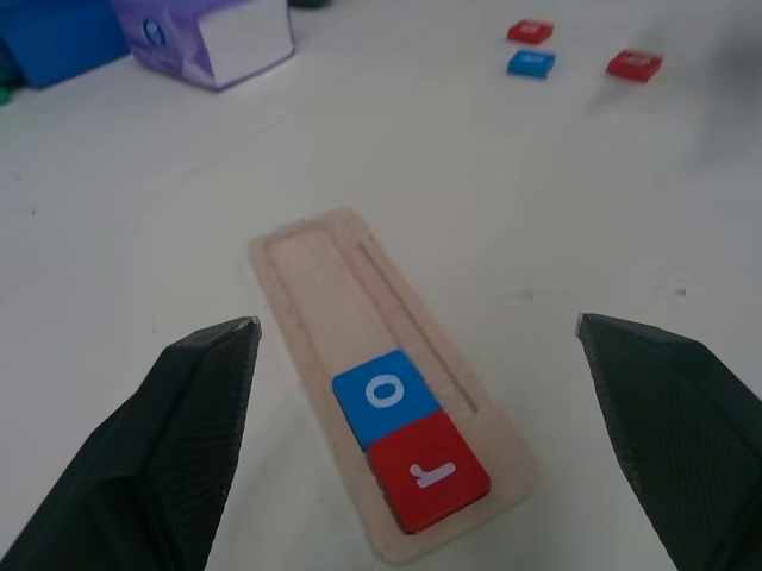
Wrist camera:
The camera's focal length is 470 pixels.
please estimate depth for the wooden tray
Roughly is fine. About 9 inches.
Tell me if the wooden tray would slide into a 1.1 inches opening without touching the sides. No.
